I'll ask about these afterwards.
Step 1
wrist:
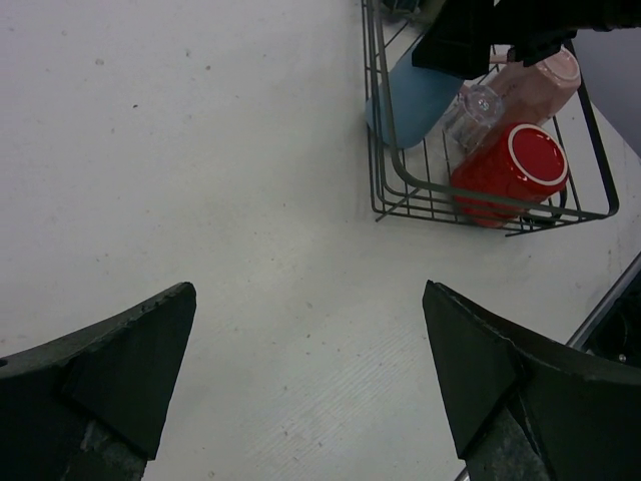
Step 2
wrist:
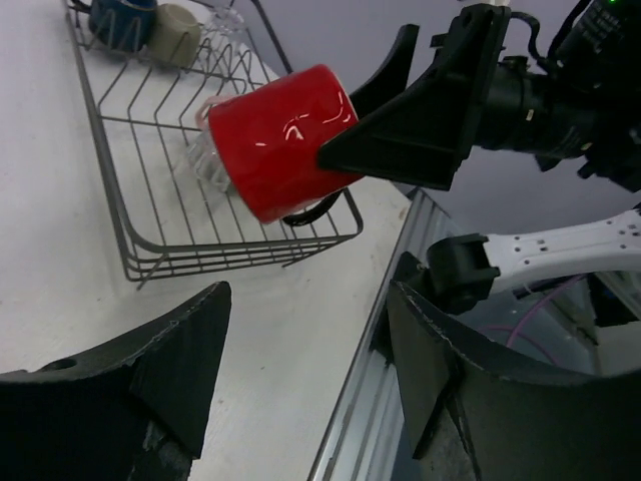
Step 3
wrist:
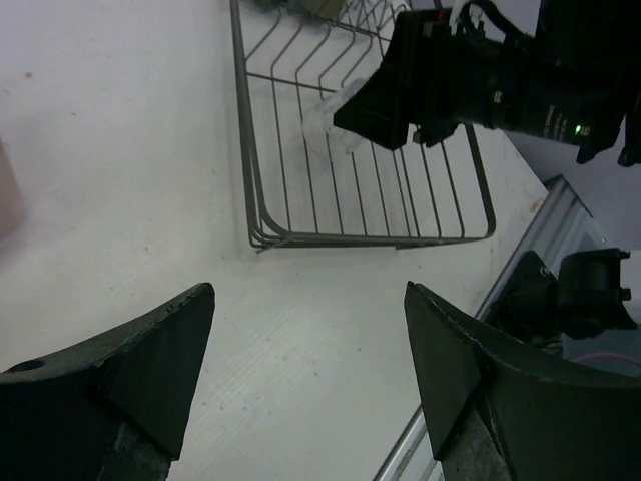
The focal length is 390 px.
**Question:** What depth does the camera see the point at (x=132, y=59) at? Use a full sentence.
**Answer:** The estimated depth of the point at (x=132, y=59) from the camera is 15 inches.

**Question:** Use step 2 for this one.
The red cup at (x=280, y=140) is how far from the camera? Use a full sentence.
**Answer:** From the look of it, the red cup at (x=280, y=140) is 9 inches from the camera.

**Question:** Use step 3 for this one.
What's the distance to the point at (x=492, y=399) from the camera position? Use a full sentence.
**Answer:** The point at (x=492, y=399) has a depth from the camera of 3 inches.

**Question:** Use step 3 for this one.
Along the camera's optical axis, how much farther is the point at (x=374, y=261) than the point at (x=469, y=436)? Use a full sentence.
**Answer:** From the viewpoint, the point at (x=374, y=261) is farther than the point at (x=469, y=436) by approximately 14 inches.

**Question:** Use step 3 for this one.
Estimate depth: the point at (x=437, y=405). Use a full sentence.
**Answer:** The point at (x=437, y=405) is at a depth of 4 inches.

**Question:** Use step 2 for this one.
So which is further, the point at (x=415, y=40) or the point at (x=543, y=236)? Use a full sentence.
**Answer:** As for the point at (x=415, y=40) and the point at (x=543, y=236), the farther away is the point at (x=543, y=236).

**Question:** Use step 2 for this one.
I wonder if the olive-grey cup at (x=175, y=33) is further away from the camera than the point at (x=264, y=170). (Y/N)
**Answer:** Y

